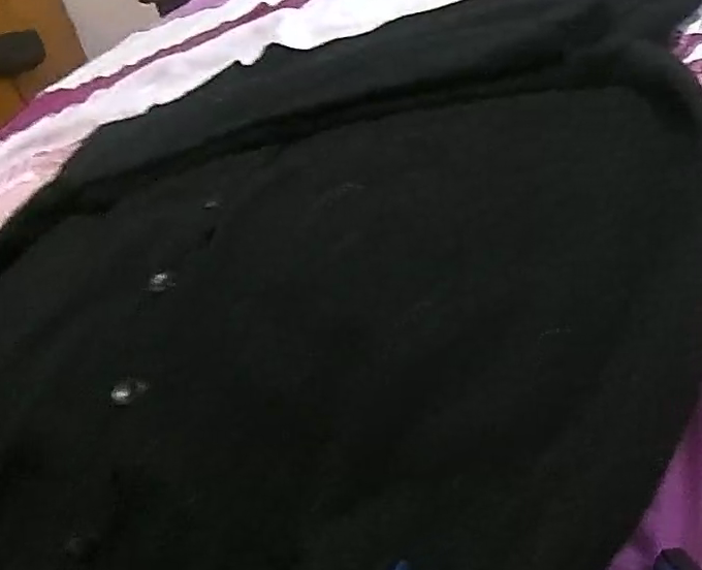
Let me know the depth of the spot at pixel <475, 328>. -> Roughly 20.7 cm from the viewpoint.
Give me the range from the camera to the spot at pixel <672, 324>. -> Estimated at 17.5 cm.
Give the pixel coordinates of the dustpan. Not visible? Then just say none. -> none
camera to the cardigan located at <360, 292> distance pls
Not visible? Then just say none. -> Roughly 24.4 cm from the viewpoint.
